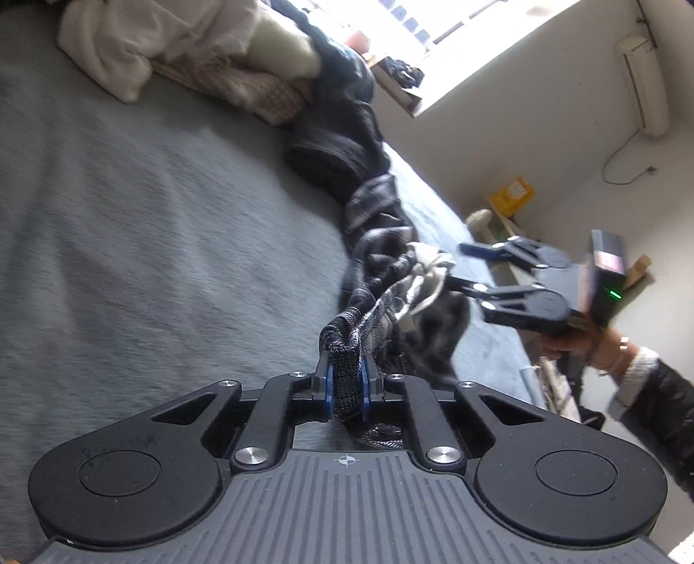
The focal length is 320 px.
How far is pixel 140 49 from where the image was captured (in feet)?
0.67

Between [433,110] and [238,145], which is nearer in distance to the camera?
[238,145]

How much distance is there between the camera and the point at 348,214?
1.262 feet

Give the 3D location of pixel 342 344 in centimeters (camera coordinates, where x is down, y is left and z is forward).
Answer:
(2.6, 0.2, 14.0)

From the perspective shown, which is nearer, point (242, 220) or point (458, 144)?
point (242, 220)

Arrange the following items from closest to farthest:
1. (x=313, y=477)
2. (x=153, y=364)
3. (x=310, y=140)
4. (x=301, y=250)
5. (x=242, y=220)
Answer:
1. (x=313, y=477)
2. (x=153, y=364)
3. (x=242, y=220)
4. (x=301, y=250)
5. (x=310, y=140)

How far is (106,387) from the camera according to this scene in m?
0.12

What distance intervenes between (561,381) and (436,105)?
4.996 feet

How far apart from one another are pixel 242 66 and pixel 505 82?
173.0cm

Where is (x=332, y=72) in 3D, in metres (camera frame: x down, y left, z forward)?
(-0.313, 0.023, 0.405)

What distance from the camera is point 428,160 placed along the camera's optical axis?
1.79 metres

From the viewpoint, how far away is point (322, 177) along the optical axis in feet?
1.27

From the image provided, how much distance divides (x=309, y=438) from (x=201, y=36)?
0.44m

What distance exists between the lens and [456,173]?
183.9 centimetres

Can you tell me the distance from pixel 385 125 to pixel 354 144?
4.667 feet

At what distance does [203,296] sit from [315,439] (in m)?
0.12

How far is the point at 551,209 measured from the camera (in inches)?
78.89

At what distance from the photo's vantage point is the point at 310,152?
0.36 m

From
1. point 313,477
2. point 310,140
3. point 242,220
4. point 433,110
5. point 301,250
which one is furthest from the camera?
point 433,110

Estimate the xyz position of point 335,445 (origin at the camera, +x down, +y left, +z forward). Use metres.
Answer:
(0.107, 0.008, 0.198)

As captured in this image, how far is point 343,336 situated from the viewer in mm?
145

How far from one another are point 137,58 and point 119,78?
0.03 m

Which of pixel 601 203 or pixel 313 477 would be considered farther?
pixel 601 203
